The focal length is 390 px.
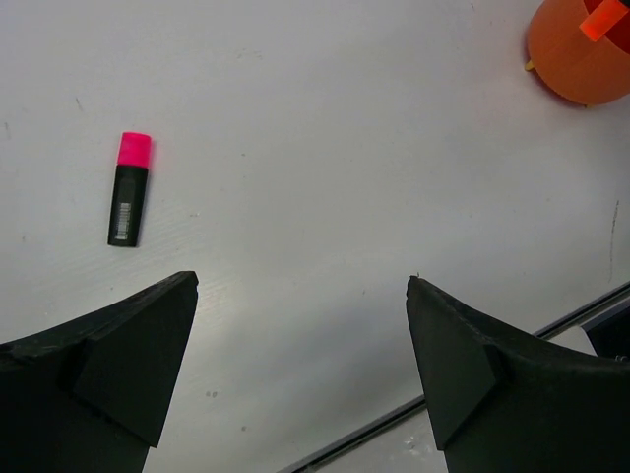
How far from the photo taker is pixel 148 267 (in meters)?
0.343

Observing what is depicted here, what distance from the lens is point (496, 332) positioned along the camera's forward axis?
0.290ft

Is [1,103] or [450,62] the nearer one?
[1,103]

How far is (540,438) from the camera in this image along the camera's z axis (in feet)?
0.206

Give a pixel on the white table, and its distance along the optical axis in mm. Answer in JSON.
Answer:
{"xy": [295, 138], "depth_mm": 394}

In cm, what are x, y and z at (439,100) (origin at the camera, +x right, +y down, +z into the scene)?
(14.1, -15.8, 43.5)

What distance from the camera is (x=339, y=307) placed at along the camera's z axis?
0.366 metres

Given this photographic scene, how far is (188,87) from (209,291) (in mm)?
205

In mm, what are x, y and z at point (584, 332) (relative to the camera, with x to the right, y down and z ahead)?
(281, 96, 399)

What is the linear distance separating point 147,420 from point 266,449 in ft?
0.844

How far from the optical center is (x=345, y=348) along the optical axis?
35.9 cm

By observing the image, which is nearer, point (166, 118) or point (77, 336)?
point (77, 336)

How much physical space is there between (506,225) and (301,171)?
9.01 inches

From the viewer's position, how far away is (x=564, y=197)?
43.8 centimetres

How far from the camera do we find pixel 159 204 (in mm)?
356

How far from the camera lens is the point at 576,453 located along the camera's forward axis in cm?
5.7

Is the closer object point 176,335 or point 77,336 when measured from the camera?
point 77,336

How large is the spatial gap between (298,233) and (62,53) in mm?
287
